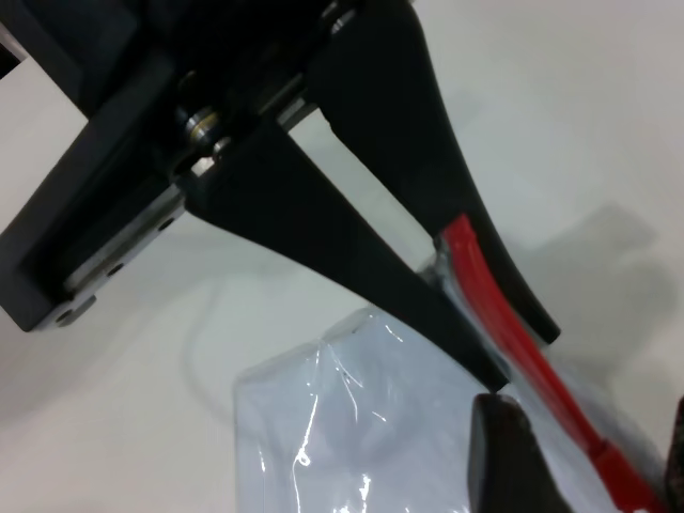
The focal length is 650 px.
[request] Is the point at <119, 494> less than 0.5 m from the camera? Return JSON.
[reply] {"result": true}
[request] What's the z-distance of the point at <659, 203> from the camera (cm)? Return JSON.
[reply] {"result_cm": 26.5}
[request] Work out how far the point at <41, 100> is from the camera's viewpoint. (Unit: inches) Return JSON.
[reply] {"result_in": 22.3}
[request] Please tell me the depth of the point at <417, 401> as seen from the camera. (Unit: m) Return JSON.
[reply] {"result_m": 0.268}
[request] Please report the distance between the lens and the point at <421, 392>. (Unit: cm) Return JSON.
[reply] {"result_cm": 26.9}
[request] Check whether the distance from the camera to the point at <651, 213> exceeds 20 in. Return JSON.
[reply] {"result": false}
